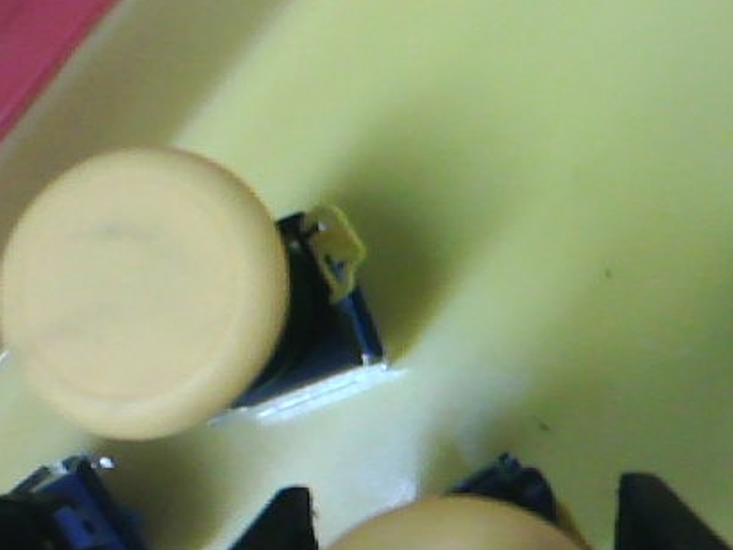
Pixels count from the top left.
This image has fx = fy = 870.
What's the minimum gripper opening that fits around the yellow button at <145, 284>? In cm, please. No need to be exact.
The estimated width of the yellow button at <145, 284> is 4 cm.

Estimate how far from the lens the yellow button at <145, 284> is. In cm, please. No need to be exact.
From the viewpoint of this photo, the yellow button at <145, 284> is 11 cm away.

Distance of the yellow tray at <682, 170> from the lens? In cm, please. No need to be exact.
In this image, the depth of the yellow tray at <682, 170> is roughly 18 cm.

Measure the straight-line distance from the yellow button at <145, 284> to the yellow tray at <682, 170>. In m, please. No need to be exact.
The straight-line distance between the yellow button at <145, 284> and the yellow tray at <682, 170> is 0.11 m.

